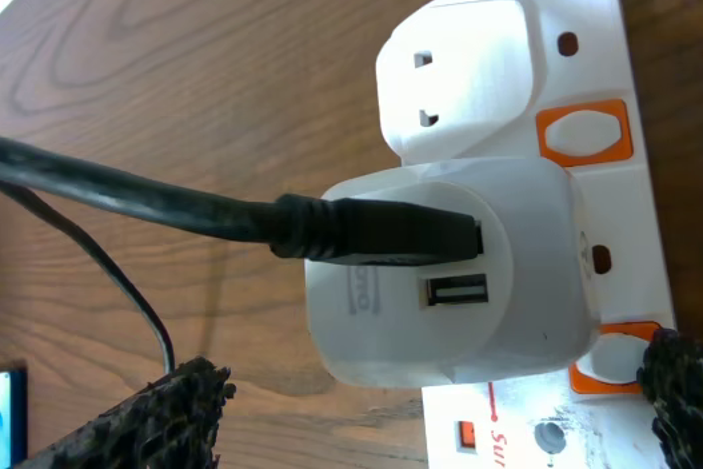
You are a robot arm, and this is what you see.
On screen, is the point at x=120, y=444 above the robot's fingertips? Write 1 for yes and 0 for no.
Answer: 0.
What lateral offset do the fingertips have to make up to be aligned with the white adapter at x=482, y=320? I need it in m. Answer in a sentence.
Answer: The arm's lateral step to align the jaws with the white adapter at x=482, y=320 is 0.013 meters right.
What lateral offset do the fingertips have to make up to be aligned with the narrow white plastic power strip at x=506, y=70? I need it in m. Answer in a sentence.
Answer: The arm's lateral step to align the jaws with the narrow white plastic power strip at x=506, y=70 is 0.023 meters right.
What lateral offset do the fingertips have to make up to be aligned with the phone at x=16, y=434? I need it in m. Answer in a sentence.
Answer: The arm's lateral step to align the jaws with the phone at x=16, y=434 is 0.302 meters left.
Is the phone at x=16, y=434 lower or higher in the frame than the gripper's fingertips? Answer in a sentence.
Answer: In the frame, the phone at x=16, y=434 appears lower than the gripper's fingertips.
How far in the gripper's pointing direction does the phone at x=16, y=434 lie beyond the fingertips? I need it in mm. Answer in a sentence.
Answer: Ignoring sideways offset, the phone at x=16, y=434 is ahead of the fingertips along the tool axis by 156 millimeters.
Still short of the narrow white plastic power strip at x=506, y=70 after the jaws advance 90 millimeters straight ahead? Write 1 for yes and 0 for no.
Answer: 0
